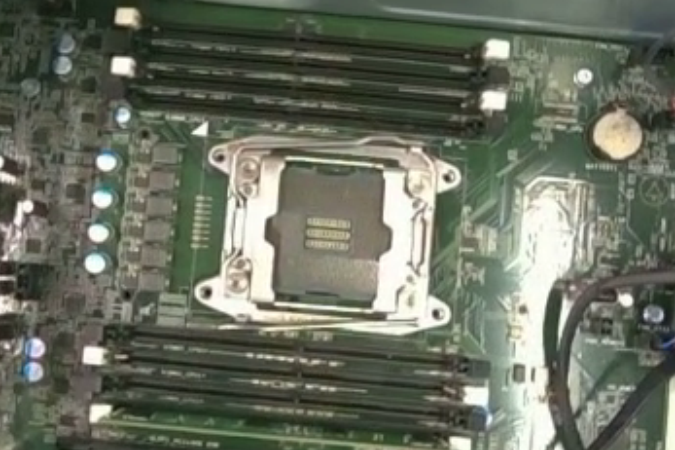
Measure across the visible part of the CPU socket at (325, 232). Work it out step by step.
Actual size ≈ 8.3 cm
Endpoints: (227, 225), (430, 240)
Size in the image = sqrt((430 - 227)^2 + (240 - 225)^2) = 204 px
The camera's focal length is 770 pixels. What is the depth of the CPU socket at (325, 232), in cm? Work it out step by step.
Depth = focal length * actual size / size in the image = 770 * 8.3 / 204 = 31.3 cm
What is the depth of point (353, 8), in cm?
31.8
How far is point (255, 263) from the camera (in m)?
0.311
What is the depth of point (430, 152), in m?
0.315
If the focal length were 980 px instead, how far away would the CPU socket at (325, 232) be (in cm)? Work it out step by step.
Depth = focal length * actual size / size in the image = 980 * 8.3 / 204 = 39.9 cm
